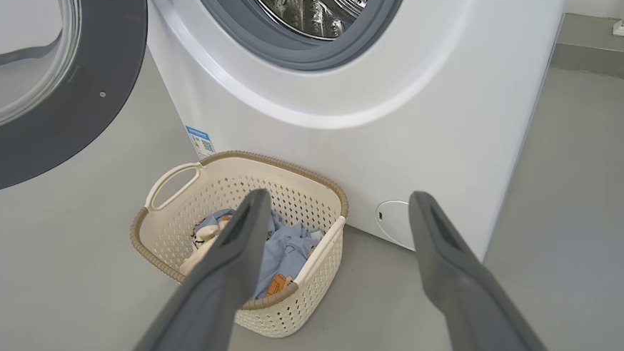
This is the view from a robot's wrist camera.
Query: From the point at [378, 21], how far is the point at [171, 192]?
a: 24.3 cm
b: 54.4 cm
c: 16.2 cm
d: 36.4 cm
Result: b
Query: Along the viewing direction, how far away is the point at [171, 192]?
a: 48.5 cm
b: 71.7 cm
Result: b
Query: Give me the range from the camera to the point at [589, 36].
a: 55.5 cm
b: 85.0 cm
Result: b
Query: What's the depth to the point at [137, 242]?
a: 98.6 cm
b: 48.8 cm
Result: b
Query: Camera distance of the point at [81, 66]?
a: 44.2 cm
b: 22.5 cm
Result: a
